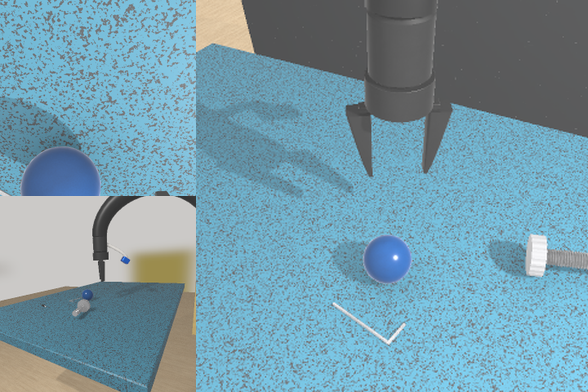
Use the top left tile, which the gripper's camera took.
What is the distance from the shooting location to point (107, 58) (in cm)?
19.0

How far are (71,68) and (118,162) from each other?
0.090m

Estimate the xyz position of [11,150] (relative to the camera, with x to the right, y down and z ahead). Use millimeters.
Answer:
(-68, 41, 238)

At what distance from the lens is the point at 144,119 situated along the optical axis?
0.216m

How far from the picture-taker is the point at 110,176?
250mm

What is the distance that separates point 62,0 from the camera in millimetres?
171

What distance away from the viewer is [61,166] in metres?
0.196

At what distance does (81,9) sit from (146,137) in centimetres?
10.6

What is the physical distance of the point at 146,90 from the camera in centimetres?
20.2

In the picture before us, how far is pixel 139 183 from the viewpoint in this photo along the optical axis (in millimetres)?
254

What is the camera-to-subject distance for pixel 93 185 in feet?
0.661

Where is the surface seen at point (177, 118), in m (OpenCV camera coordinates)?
(0.057, 0.015, 0.214)

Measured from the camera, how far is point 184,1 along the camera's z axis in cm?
16.9

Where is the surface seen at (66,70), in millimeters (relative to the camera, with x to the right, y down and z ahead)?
(-20, -18, 197)
